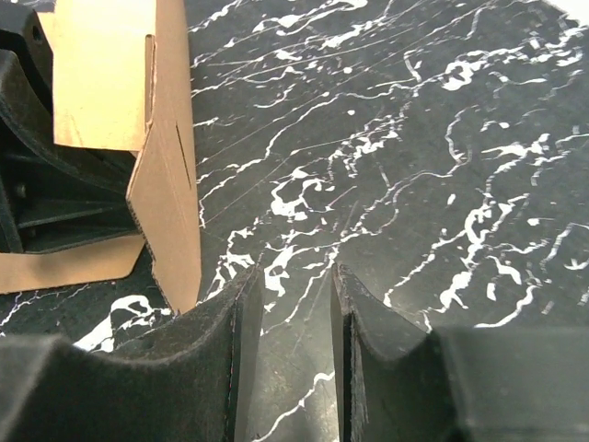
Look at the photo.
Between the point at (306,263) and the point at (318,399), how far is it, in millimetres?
78
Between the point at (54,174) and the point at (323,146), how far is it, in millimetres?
173
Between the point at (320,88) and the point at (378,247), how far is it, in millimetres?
145
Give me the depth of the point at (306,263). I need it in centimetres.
25
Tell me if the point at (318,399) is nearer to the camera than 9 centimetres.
Nope
